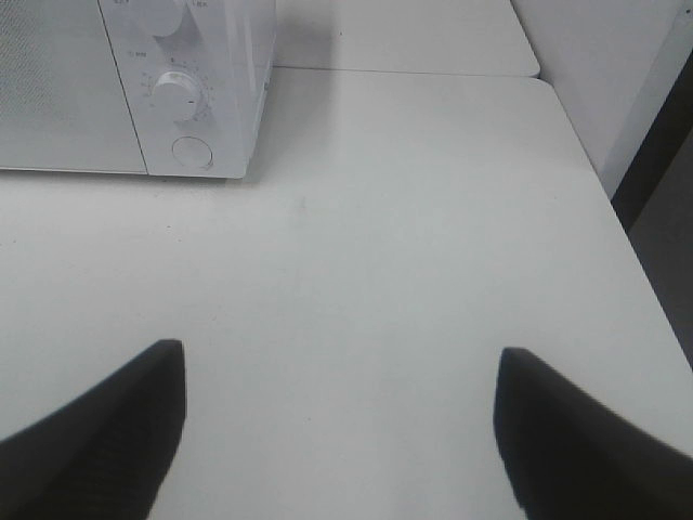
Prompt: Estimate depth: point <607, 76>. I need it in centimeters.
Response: Roughly 55.8 centimeters.

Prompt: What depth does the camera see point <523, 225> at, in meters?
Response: Roughly 0.511 meters.

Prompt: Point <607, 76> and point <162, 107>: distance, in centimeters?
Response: Roughly 43.6 centimeters.

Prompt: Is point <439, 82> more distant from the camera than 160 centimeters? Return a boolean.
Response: False

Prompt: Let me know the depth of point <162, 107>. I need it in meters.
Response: Roughly 0.441 meters.

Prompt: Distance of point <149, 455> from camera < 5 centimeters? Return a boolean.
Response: False

